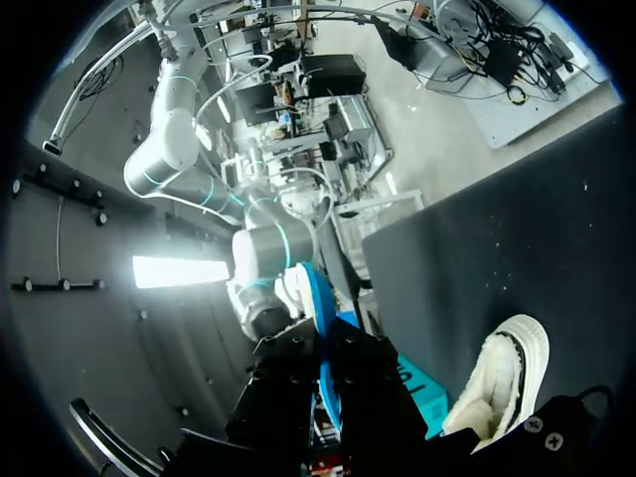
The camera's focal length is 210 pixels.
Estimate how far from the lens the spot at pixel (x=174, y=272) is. Somewhere near 176.1 centimeters.
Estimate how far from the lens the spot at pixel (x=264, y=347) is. Somewhere near 8.1 centimeters.
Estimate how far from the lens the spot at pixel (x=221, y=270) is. Somewhere near 305.8 centimeters.
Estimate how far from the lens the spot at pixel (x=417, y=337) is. Somewhere near 42.5 centimeters.
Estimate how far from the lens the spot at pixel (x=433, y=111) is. Somewhere near 95.5 centimeters.
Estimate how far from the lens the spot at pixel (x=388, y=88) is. Somewhere near 127.6 centimeters.
